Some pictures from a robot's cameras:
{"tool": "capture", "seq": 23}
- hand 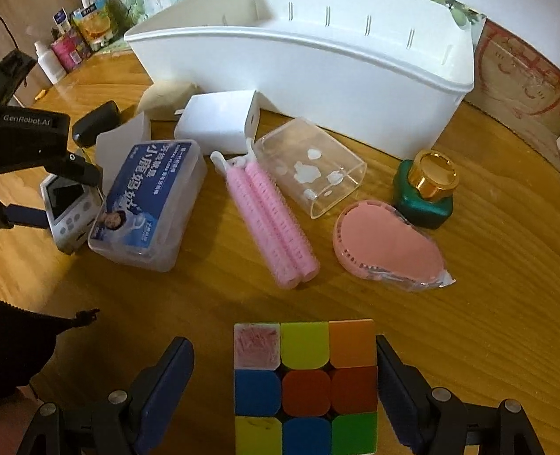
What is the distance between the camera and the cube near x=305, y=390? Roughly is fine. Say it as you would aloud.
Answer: eight centimetres
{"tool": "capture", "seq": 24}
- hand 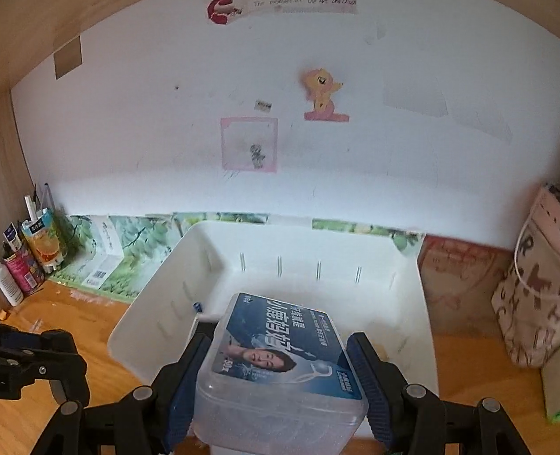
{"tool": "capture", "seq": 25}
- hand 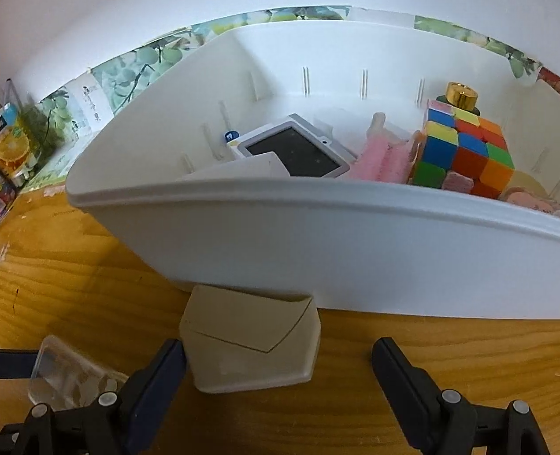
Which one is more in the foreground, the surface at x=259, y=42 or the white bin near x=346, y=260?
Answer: the white bin near x=346, y=260
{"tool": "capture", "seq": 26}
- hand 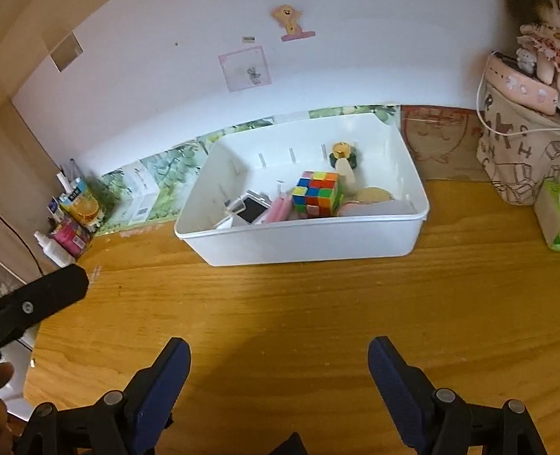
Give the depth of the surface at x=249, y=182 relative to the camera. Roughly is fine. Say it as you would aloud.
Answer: fifty-one centimetres
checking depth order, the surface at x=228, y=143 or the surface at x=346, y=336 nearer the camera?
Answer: the surface at x=346, y=336
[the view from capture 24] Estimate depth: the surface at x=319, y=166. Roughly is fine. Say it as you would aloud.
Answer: thirty-three centimetres
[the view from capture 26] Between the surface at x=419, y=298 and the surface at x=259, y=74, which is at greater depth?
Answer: the surface at x=259, y=74
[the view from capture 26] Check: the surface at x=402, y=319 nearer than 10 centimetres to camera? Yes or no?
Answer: no
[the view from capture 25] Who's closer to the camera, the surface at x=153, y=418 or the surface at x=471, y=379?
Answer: the surface at x=153, y=418
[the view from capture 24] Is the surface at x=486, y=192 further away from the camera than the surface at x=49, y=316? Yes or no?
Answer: no
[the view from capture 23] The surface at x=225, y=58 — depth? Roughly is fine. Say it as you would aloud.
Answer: eighteen centimetres
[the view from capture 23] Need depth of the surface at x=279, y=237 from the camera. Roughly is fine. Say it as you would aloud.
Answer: fifteen centimetres
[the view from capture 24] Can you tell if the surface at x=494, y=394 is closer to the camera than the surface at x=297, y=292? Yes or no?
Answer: yes
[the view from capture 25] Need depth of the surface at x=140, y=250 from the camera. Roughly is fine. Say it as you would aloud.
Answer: ten centimetres
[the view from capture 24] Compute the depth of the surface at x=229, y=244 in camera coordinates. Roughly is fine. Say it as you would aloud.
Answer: forty-one centimetres
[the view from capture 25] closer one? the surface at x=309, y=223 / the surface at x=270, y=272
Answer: the surface at x=309, y=223
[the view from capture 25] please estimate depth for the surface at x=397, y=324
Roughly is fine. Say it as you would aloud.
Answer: twelve centimetres
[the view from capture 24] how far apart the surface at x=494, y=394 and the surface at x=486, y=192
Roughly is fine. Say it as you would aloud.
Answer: twenty-six centimetres
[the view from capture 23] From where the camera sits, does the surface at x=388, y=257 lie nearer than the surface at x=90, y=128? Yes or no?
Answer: yes
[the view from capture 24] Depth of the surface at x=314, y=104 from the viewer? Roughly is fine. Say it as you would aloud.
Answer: twenty-nine centimetres
